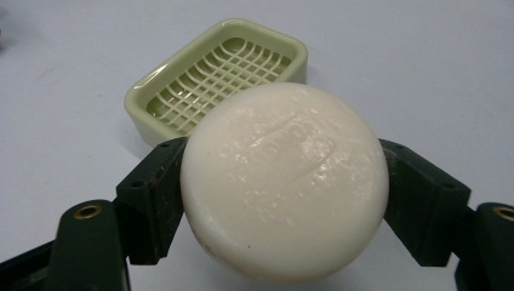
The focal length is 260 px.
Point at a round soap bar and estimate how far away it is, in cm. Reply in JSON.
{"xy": [284, 178], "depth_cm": 7.3}
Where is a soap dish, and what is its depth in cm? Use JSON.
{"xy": [241, 56], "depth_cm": 22.2}
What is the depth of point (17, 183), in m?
0.18
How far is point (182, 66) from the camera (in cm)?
19.8
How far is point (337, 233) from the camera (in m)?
0.07
